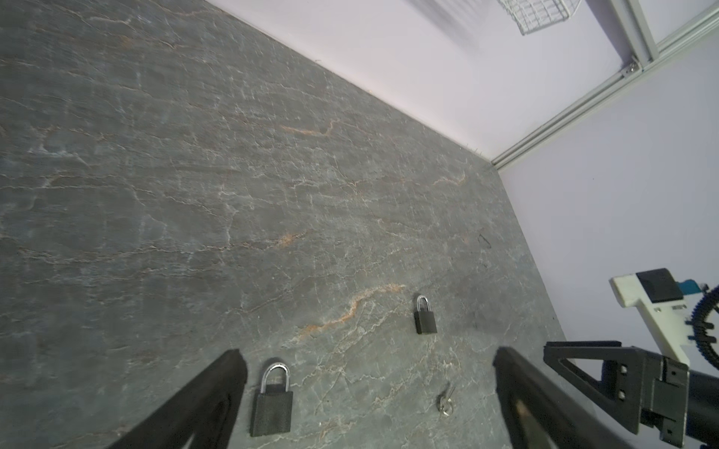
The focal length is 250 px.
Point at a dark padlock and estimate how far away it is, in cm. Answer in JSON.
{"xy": [273, 406], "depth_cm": 22.0}
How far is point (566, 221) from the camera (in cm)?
67.9
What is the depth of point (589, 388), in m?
0.24
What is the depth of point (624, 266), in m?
0.58
